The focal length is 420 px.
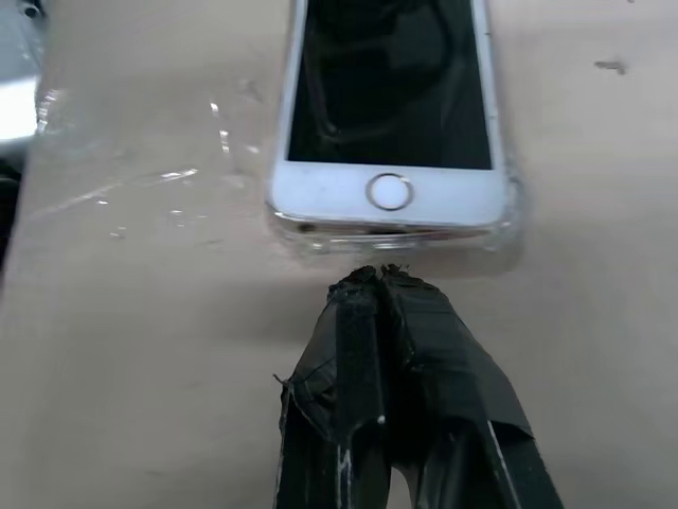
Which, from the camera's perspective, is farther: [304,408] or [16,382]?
[16,382]

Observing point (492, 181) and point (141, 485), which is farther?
point (492, 181)

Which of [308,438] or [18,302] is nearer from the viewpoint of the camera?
[308,438]

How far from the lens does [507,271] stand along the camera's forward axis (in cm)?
9.7

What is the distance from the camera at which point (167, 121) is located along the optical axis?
0.121 meters

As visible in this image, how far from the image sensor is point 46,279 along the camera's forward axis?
0.105 m

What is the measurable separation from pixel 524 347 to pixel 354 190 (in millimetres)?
53

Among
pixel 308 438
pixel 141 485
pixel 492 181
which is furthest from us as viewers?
pixel 492 181

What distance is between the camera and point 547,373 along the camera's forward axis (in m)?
0.087

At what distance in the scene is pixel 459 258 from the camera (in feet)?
0.324

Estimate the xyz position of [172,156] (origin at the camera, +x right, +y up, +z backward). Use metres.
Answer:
(-0.045, 0.027, -0.116)

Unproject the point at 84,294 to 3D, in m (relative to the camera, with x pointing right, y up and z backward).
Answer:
(-0.062, -0.010, -0.103)

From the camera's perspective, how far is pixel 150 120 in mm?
121

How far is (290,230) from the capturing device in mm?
105

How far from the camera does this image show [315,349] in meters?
0.068

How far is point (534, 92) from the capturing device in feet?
0.370

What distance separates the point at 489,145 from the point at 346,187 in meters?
0.039

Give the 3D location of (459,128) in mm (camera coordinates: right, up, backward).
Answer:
(33, 33, -109)

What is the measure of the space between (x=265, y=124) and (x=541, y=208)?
76 millimetres

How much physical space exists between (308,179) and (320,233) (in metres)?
0.014

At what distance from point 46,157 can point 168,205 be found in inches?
1.70

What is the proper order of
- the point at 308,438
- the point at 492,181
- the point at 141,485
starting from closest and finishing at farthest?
the point at 308,438 < the point at 141,485 < the point at 492,181

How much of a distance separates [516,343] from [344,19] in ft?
0.336
